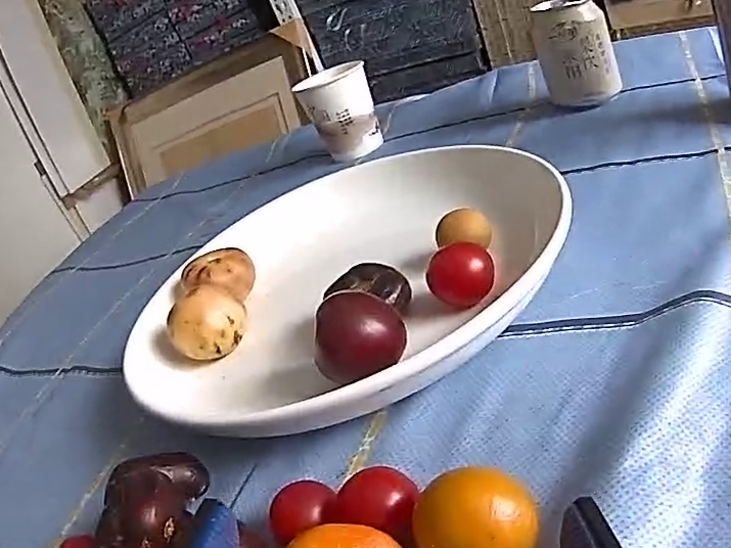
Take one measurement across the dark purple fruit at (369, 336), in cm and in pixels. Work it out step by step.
Physical span ≈ 3.8 cm
Edges: (315, 336), (406, 336)
Apparent span = 406 − 315 = 91 px
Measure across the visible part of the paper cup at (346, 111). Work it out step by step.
Physical span ≈ 5.9 cm
Edges: (314, 125), (372, 101)
Apparent span = √((372 − 314)² + (125 − 101)²) = 63 px
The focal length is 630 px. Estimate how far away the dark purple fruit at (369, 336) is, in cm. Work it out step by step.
Depth = focal length × physical span ÷ apparent span = 630 × 3.8 ÷ 91 = 26.3 cm
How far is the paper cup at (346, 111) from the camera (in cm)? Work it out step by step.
Depth = focal length × physical span ÷ apparent span = 630 × 5.9 ÷ 63 = 59.0 cm
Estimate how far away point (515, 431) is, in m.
0.236
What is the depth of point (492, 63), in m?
1.339
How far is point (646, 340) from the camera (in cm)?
24.3
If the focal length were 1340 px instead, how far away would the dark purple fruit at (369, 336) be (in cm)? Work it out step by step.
Depth = focal length × physical span ÷ apparent span = 1340 × 3.8 ÷ 91 = 56.0 cm
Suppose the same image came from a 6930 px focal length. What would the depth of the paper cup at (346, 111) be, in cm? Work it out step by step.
Depth = focal length × physical span ÷ apparent span = 6930 × 5.9 ÷ 63 = 649.0 cm
